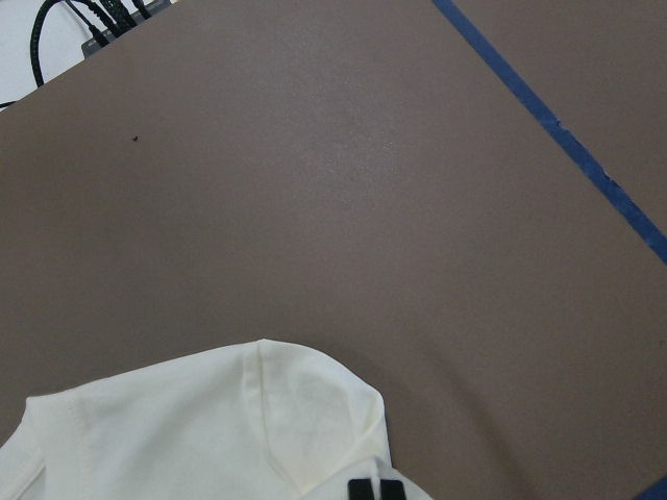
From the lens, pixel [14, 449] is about 26.7 cm away.
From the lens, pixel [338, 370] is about 24.8 cm away.
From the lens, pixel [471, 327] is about 25.6 cm away.
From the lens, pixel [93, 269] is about 29.2 cm away.
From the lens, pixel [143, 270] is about 28.8 cm away.
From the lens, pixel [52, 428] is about 26.7 cm away.
